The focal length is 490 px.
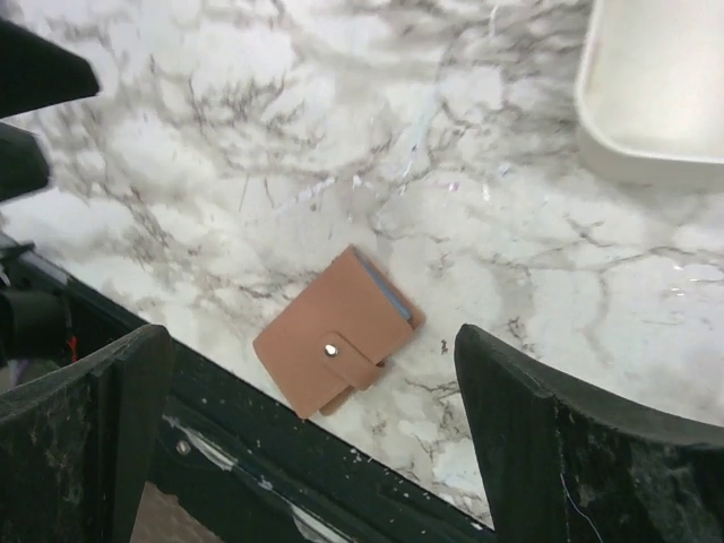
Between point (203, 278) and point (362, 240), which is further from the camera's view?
point (203, 278)

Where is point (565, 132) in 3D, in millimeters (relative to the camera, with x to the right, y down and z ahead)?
(122, -84, 305)

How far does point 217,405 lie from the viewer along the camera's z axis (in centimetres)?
39.1

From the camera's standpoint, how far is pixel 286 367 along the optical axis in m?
0.35

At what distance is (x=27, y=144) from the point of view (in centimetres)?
10.8

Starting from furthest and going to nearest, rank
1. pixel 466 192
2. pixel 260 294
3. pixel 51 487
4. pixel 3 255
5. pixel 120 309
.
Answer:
1. pixel 3 255
2. pixel 120 309
3. pixel 260 294
4. pixel 466 192
5. pixel 51 487

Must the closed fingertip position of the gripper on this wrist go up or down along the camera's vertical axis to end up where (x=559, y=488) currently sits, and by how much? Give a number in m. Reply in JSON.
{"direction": "down", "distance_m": 0.017}

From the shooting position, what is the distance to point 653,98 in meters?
0.29

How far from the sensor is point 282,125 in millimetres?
378

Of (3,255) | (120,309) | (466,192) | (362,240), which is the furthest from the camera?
(3,255)

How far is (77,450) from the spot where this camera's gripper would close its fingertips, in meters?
0.07

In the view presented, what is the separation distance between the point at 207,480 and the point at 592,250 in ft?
1.08

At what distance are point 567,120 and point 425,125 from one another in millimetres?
87

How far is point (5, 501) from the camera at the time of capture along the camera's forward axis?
70 mm

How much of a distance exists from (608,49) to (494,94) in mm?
66

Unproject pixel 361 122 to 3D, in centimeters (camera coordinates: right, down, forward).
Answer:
(-0.1, -10.7, 35.4)

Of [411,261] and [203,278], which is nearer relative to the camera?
[411,261]

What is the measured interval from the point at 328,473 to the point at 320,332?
0.11m

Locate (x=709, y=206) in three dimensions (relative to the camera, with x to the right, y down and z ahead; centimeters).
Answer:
(18.8, -3.5, 27.8)

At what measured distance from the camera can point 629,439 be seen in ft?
0.22

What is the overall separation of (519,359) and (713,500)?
0.06 m

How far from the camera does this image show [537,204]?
12.17 inches

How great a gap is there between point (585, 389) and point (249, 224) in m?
0.32

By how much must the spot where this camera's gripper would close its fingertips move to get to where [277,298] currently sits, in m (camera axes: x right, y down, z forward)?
(-0.049, 0.001, 0.225)

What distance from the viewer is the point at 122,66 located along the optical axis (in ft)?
1.45

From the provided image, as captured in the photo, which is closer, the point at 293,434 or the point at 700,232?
the point at 700,232

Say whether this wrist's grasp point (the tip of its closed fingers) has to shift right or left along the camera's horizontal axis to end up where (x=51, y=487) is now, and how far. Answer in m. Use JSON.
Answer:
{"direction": "left", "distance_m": 0.039}
